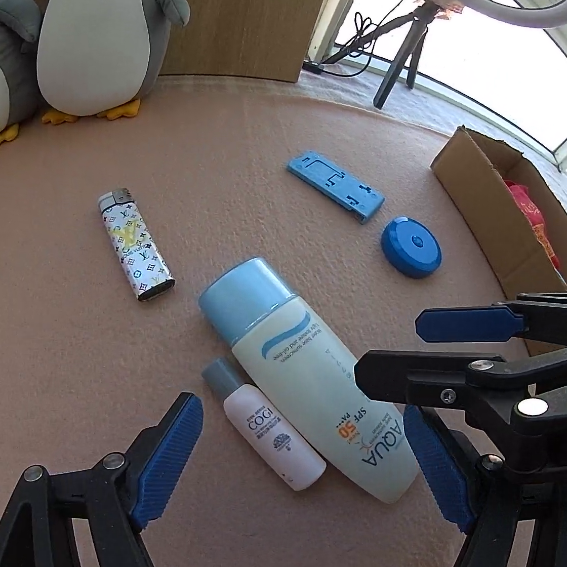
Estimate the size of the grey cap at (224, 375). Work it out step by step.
True size ≈ 1.5 cm
Endpoints: (210, 387), (235, 368)
Size in the image = √((235 − 210)² + (387 − 368)²) = 31 px
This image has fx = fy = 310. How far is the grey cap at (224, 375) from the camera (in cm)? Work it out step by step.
Distance = focal length × true size ÷ size in the image = 310 × 1.5 ÷ 31 = 15.0 cm
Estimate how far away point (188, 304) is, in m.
0.159
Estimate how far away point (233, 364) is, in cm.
15.3
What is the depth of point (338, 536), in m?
0.130
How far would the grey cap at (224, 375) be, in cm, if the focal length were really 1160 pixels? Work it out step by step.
Distance = focal length × true size ÷ size in the image = 1160 × 1.5 ÷ 31 = 56.1 cm
